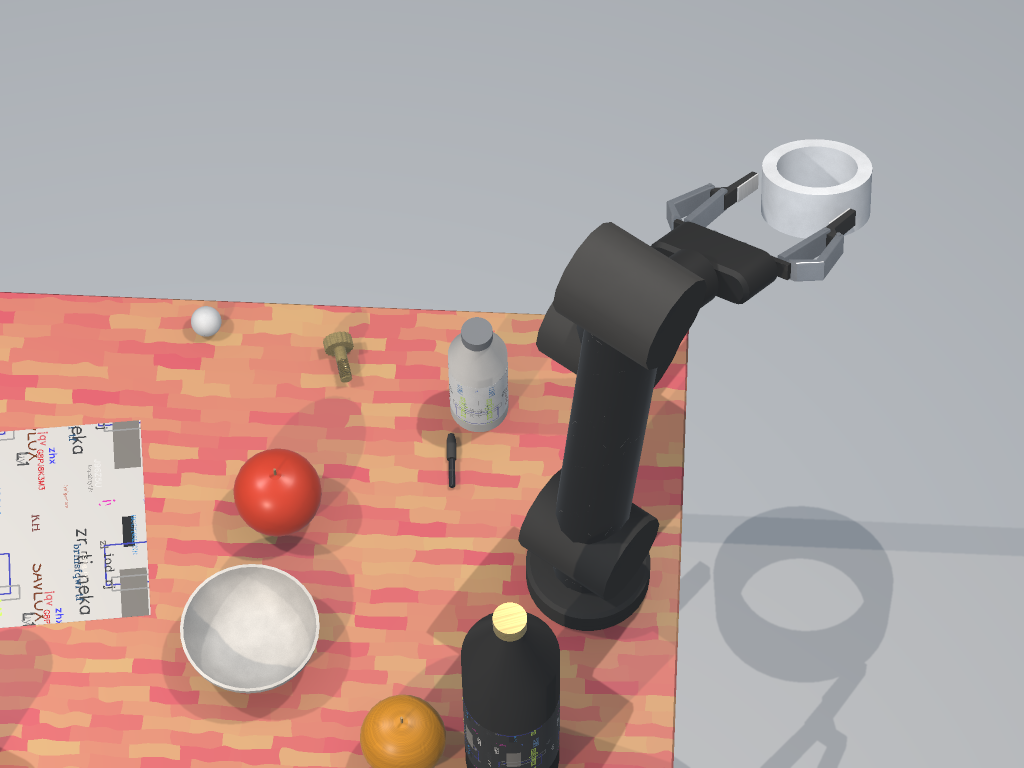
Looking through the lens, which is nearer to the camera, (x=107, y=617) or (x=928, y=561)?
(x=107, y=617)

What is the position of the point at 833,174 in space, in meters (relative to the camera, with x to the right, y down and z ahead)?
(0.304, -0.198, 3.780)

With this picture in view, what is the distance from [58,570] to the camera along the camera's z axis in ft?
12.558

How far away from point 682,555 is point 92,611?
0.911 metres

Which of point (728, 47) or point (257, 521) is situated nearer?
point (257, 521)

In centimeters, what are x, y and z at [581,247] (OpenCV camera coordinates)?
(5.9, -11.6, 339.6)

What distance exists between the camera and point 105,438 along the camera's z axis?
389.4 cm

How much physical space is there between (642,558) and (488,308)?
0.942m

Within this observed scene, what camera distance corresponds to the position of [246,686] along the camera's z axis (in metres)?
3.754

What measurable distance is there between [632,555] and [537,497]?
0.342ft

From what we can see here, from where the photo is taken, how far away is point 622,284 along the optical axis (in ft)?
11.092

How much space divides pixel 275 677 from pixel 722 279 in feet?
1.891

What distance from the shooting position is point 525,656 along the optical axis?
348.5 centimetres

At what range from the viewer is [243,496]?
379.3 cm

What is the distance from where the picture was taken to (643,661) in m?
3.779

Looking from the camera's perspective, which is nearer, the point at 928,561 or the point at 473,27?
the point at 928,561

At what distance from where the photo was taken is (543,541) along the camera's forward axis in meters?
3.709
